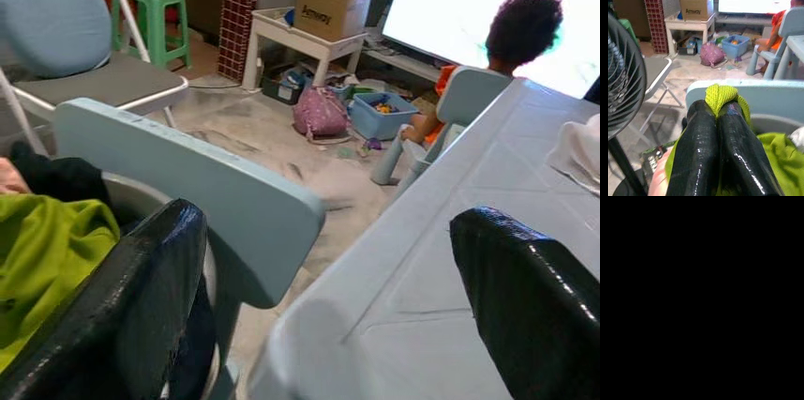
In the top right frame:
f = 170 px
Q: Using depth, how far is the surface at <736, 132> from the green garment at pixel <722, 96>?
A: approximately 0.026 m
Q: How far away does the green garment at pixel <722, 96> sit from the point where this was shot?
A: approximately 0.085 m
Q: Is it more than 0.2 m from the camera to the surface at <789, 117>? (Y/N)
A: Y
